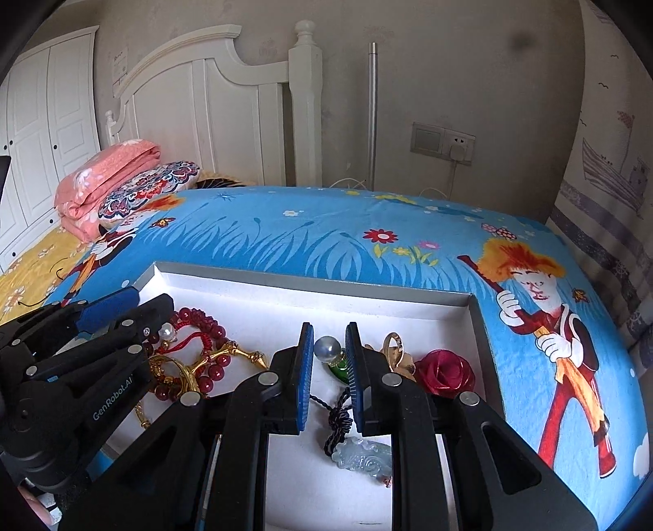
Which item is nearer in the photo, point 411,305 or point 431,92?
point 411,305

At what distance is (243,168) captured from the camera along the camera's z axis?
2.650ft

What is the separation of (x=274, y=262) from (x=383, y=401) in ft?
0.676

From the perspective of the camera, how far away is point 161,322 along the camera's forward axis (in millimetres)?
129

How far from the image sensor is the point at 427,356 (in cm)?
14.4

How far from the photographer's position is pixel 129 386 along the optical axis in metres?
0.066

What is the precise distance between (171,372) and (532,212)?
2.792ft

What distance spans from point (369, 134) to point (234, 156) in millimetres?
501

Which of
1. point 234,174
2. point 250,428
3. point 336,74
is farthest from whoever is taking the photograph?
point 234,174

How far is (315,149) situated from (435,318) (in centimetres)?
63.3

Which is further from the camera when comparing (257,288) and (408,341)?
(257,288)

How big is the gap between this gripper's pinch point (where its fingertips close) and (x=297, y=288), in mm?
72

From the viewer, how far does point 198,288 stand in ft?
0.676

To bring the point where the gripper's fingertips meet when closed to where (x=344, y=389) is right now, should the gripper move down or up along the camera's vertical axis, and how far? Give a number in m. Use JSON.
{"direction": "down", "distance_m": 0.039}

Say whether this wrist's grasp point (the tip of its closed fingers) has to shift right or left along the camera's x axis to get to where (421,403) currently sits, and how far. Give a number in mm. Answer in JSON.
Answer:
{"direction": "right", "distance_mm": 26}

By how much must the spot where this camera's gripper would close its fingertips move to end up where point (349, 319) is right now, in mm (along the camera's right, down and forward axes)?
(15, 1, 60)

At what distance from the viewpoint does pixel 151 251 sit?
0.901ft

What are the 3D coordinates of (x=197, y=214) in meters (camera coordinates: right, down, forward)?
(-0.201, -0.086, 0.343)

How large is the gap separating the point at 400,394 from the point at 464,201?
71.0 cm

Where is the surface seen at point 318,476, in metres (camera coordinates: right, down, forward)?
(-0.005, 0.113, 0.105)

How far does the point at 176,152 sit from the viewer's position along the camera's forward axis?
2.874ft

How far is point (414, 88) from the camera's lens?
19.80 inches

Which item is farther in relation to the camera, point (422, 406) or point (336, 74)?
point (336, 74)

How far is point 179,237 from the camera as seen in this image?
0.303 metres

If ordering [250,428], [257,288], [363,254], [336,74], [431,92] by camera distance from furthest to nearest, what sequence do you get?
1. [336,74]
2. [431,92]
3. [363,254]
4. [257,288]
5. [250,428]

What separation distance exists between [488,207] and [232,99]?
871 millimetres

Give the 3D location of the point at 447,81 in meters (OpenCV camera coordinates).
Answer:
(0.305, -0.483, 0.456)
